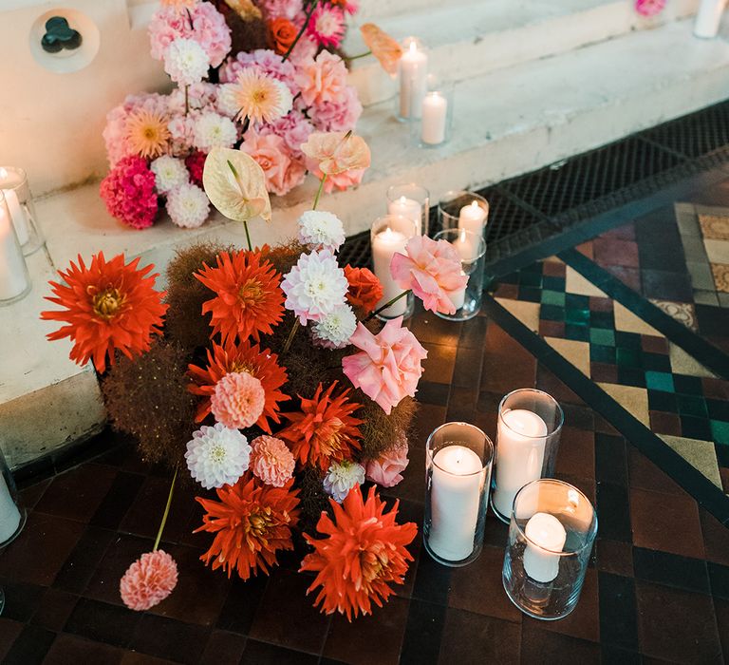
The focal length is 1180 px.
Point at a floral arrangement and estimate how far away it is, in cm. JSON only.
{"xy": [265, 383], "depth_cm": 152.0}
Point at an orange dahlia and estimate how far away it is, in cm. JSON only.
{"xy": [358, 555], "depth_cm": 143.7}
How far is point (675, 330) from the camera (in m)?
2.015
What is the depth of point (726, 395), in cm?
187.2
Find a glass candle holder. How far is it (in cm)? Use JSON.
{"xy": [457, 493], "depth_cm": 151.7}
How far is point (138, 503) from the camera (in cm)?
168.4
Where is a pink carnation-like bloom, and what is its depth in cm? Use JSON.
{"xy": [385, 363], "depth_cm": 152.6}
